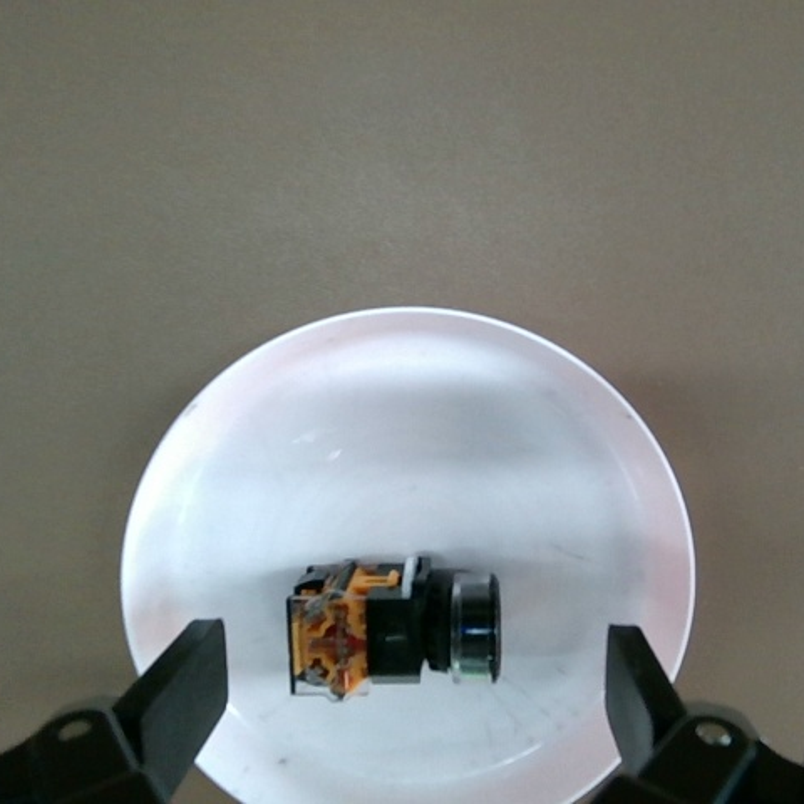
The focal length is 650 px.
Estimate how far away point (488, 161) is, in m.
0.21
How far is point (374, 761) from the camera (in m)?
0.23
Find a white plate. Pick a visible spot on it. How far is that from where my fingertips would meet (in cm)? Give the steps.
Where the fingertips would meet: pixel (422, 641), depth ≈ 16.4 cm
White plate: pixel (399, 431), depth ≈ 22.0 cm
Forward = object depth - fingertip depth = 22.0 - 16.4 = 5.6 cm
Right of the fingertips ≈ -1.1 cm
Down from the fingertips ≈ -5.1 cm
Total distance = sqrt(forward^2 + right^2 + down^2) = sqrt(5.6^2 + (-1.1)^2 + (-5.1)^2) = 7.7 cm
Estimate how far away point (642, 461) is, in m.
0.21
